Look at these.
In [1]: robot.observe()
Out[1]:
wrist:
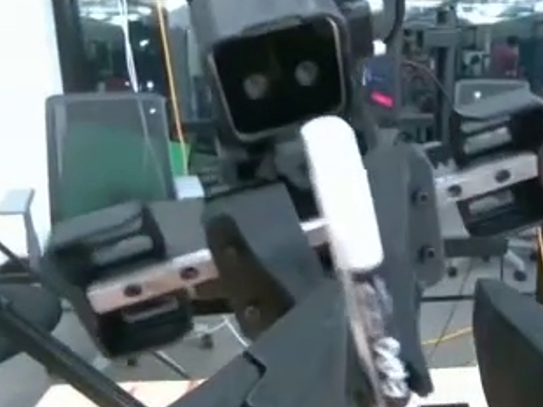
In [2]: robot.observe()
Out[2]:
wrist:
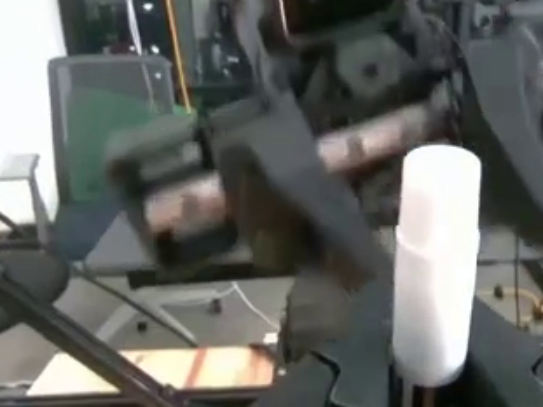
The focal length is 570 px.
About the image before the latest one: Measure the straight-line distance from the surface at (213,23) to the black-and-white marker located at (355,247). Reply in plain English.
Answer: The surface at (213,23) and the black-and-white marker located at (355,247) are 0.10 m apart.
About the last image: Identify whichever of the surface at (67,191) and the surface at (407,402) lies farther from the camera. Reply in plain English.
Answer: In terms of distance to the camera, between the surface at (67,191) and the surface at (407,402) the larger belongs to the surface at (67,191).
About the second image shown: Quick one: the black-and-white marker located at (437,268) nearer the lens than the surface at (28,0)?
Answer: Yes.
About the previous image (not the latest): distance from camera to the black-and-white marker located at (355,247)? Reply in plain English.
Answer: Relative to the camera, the black-and-white marker located at (355,247) sits at a depth of 0.12 m.
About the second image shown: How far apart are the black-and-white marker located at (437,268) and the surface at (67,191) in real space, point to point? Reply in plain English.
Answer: The surface at (67,191) lies at a distance from the black-and-white marker located at (437,268) of about 2.66 m.
